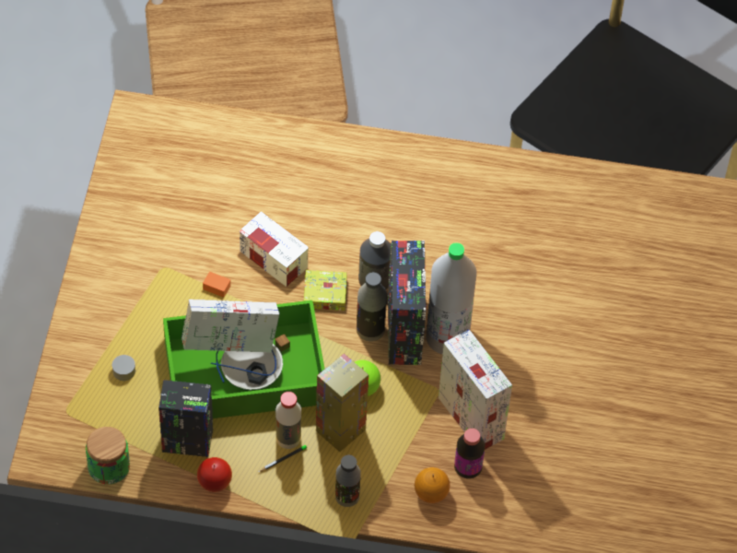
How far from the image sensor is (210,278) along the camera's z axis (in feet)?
16.450

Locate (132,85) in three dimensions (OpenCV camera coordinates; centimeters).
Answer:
(-59.7, -48.3, 623.7)

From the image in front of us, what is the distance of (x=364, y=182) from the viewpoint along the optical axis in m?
5.190

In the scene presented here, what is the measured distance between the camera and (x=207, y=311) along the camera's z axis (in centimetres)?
479.6

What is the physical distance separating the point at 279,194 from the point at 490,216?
44.4 cm

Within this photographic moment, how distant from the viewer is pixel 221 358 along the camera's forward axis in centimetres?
493.2

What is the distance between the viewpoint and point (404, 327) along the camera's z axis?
482.7 centimetres

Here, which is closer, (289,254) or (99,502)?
(99,502)

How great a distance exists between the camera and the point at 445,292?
4.776m

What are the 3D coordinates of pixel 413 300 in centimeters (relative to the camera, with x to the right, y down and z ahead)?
(8.7, 4.6, 478.7)

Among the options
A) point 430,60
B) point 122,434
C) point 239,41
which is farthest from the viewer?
point 430,60

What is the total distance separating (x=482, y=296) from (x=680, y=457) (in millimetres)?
531

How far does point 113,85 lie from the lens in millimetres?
6235

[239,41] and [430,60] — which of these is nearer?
[239,41]

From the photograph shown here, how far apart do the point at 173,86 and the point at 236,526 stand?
5.644 ft

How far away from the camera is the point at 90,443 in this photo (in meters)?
4.710

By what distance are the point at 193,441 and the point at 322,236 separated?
58.3 cm
